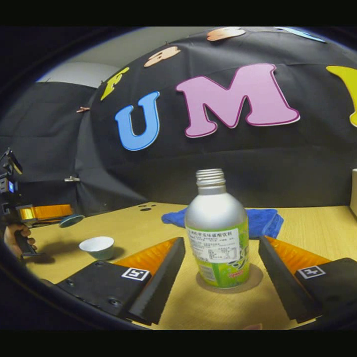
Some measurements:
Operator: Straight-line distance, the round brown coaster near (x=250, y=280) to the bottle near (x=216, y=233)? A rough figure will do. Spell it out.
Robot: thirteen centimetres
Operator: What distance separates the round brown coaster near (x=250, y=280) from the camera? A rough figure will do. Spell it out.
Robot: fifteen centimetres
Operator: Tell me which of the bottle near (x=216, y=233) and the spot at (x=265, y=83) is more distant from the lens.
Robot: the spot at (x=265, y=83)
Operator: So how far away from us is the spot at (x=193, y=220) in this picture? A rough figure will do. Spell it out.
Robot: fifteen centimetres
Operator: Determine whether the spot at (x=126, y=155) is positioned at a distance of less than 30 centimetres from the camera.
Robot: no
